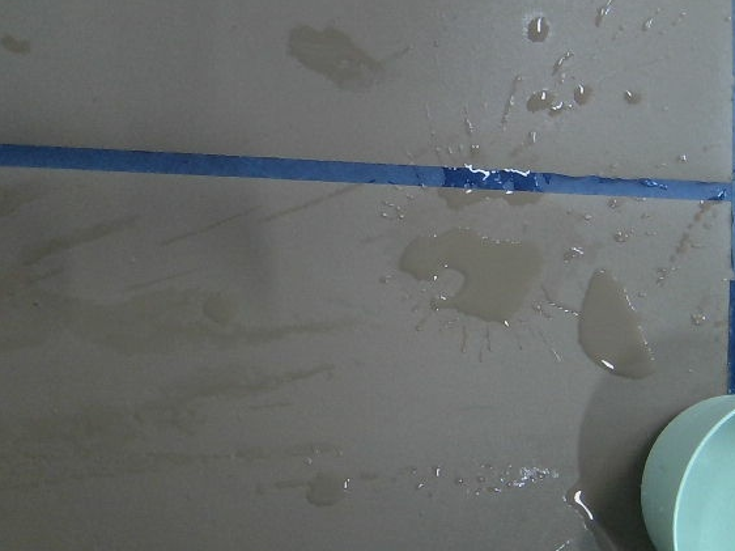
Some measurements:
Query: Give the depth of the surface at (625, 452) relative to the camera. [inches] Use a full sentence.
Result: From the viewpoint of this photo, the surface at (625, 452) is 12.2 in away.
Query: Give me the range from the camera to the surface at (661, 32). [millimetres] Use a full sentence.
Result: The surface at (661, 32) has a depth from the camera of 311 mm.
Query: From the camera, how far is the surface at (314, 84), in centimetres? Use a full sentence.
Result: Seen from the camera, the surface at (314, 84) lies at a depth of 28.7 cm.
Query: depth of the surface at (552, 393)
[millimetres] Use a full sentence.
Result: The distance between the lens and the surface at (552, 393) is 305 mm.
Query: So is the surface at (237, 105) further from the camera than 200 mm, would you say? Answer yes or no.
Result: Yes.
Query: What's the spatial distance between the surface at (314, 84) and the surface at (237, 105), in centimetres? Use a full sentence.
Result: Measured point to point, the surface at (314, 84) and the surface at (237, 105) are 3.7 cm apart.
